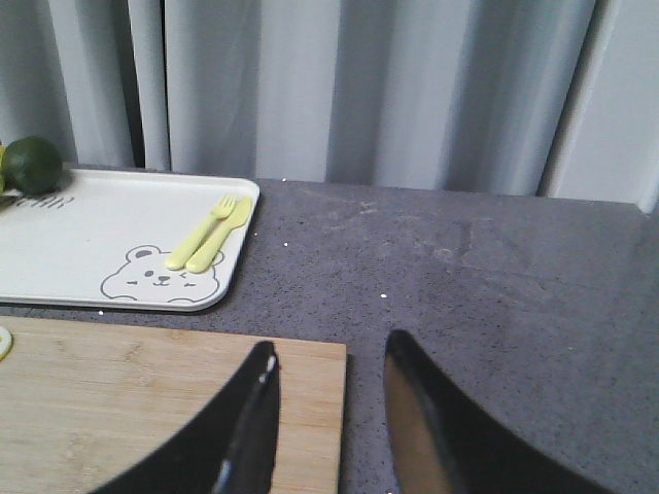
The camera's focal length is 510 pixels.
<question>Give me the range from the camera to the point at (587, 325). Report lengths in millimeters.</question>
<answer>488mm</answer>
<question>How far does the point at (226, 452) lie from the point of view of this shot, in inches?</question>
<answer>2.8in</answer>
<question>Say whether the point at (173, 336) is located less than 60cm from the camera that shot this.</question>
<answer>yes</answer>
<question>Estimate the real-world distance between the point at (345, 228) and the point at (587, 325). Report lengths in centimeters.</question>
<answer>27.8cm</answer>
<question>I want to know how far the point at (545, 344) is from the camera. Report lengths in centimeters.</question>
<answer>46.3cm</answer>
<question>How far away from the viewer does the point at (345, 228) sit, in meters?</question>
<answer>0.620m</answer>
